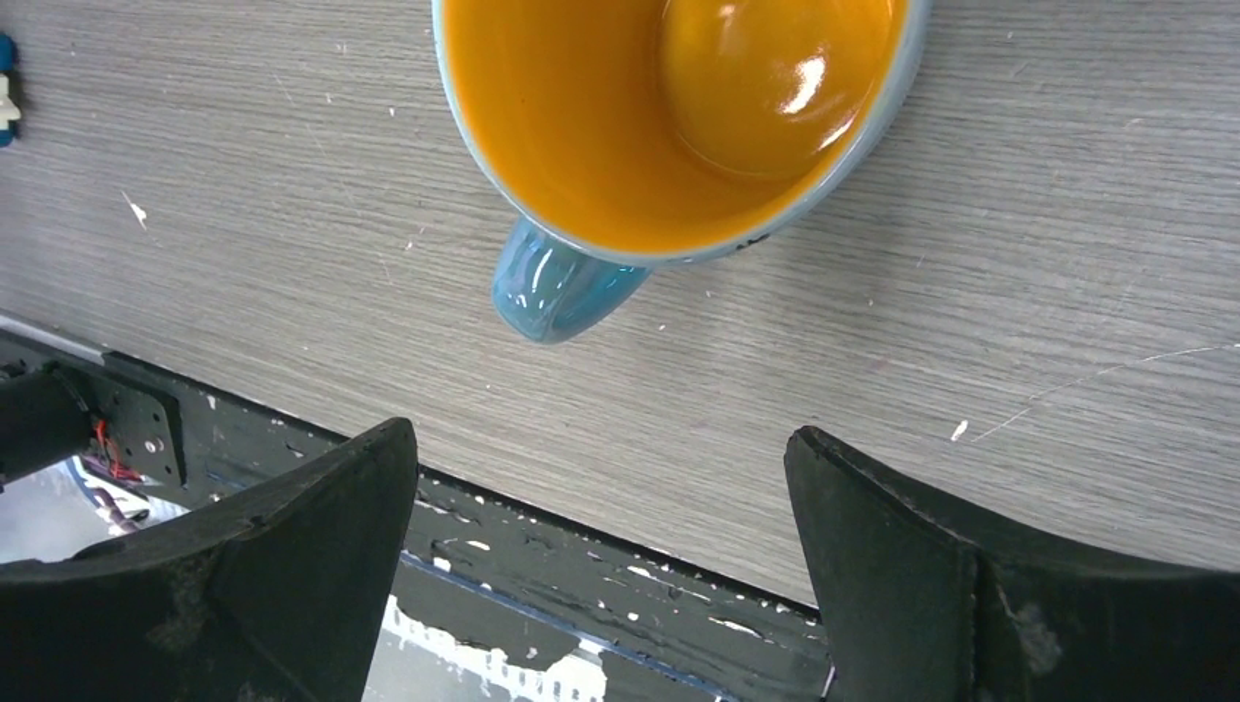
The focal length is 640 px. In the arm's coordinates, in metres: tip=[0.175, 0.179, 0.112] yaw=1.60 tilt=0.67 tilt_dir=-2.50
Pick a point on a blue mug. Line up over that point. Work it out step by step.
Blue mug: pixel (553, 65)
Where the gripper would land: (718, 322)
Gap right in the image: about -0.018 m
Gap up in the image: about 0.083 m
Image right, in the arm's axes = (cos(yaw), sin(yaw)) = (cos(1.60), sin(1.60)) = (-0.029, 1.000)
Image up, in the arm's axes = (-sin(yaw), cos(yaw)) = (-1.000, -0.029)
Move = gap right * image right + gap up * image up = -0.018 * (-0.029, 1.000) + 0.083 * (-1.000, -0.029) = (-0.082, -0.020) m
New position = tip + move = (0.175, 0.179) + (-0.082, -0.020) = (0.093, 0.159) m
Distance to move = sqrt((-0.082)^2 + (-0.020)^2) = 0.084 m
Already lined up (within 0.02 m)? 0.084 >= 0.02, so no
